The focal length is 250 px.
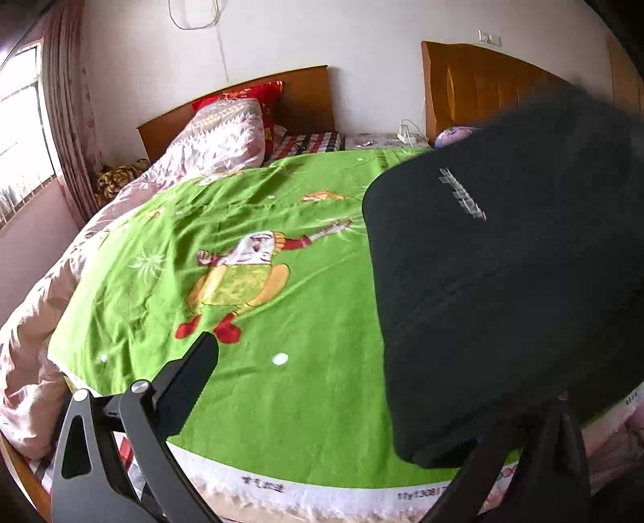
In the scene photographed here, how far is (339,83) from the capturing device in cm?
121.8

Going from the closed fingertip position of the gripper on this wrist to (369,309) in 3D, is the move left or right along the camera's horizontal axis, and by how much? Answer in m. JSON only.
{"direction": "right", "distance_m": 0.036}

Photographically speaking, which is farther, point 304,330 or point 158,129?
point 158,129

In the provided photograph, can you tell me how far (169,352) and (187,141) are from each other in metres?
1.310

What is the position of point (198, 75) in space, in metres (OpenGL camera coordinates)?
(-0.812, 1.263, -1.136)

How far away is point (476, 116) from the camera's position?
42.91 inches

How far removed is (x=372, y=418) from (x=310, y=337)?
71 mm

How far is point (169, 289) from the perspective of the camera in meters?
0.221

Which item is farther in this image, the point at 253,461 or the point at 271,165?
the point at 271,165

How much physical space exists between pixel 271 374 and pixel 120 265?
28.1 cm

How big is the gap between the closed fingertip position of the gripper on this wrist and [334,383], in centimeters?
3.9

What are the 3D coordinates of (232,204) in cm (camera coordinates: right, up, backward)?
(-12.7, 8.8, -33.6)

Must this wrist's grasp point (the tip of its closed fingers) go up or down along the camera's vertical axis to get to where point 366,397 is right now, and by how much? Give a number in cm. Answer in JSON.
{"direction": "down", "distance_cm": 4.2}

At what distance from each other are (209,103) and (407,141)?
46.61 inches

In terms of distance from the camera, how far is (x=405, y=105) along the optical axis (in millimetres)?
1272

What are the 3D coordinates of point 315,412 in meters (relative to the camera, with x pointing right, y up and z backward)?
(-0.003, -0.085, -0.126)

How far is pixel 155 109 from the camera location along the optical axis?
1.250m

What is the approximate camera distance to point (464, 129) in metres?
1.043

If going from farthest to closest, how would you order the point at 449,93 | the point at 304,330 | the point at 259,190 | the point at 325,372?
the point at 449,93 > the point at 259,190 > the point at 304,330 > the point at 325,372

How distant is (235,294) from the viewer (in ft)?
0.682

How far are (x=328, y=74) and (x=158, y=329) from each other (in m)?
1.576

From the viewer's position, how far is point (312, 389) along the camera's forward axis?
0.138 meters

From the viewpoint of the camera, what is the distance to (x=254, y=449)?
110 millimetres

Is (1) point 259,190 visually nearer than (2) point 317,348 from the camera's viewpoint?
No

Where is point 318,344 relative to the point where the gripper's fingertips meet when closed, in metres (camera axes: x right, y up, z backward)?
(-0.002, -0.018, -0.032)

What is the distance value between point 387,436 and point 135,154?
226.9 centimetres

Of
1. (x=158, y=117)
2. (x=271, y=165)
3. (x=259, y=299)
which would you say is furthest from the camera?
(x=158, y=117)
